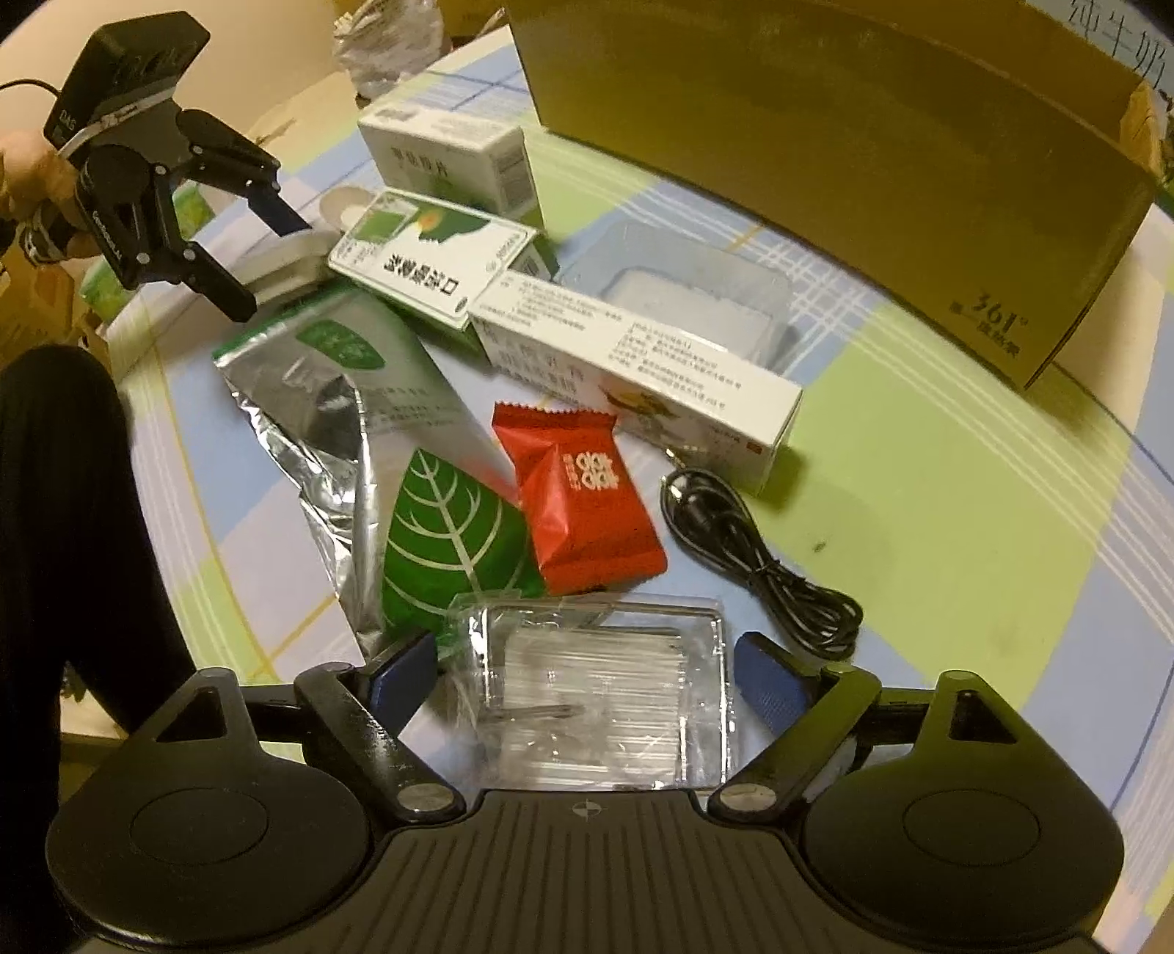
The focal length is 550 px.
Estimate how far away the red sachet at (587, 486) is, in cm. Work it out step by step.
Physical size ~ 3.9 cm
Edge pixels: (520, 508), (629, 473)
Apparent size = sqrt((629 - 520)**2 + (508 - 473)**2) = 114 px
Distance = focal length * physical size / apparent size = 550 * 3.9 / 114 = 18.8 cm
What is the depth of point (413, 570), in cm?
15.9
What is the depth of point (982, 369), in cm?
19.8
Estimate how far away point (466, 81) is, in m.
0.374
